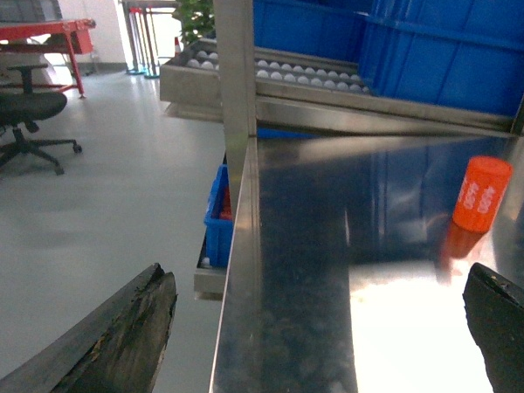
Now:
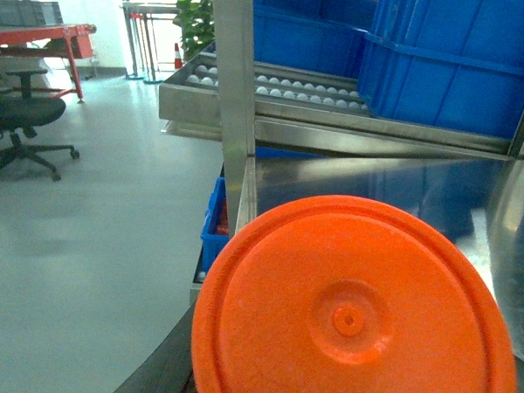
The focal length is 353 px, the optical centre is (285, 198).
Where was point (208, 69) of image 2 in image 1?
[208, 54]
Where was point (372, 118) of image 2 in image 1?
[373, 97]
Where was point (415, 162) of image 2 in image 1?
[417, 141]
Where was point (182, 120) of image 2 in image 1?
[183, 101]
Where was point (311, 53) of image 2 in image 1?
[311, 38]
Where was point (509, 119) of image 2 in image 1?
[512, 96]
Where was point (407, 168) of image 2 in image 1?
[409, 147]
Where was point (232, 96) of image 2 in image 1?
[233, 75]
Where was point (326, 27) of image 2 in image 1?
[326, 10]
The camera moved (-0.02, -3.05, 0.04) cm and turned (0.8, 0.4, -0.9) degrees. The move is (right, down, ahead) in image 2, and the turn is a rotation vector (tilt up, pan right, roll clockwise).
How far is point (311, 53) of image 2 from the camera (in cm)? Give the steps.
In image 1: (311, 38)
Lens distortion: small
Corrected for the turn = (311, 38) rotated by (-0.8, -0.4, 0.9) degrees = (311, 44)
Parallax in y = 44 - 53 = -9 px, too small to triangulate
Depth by eye: about 117.5 cm
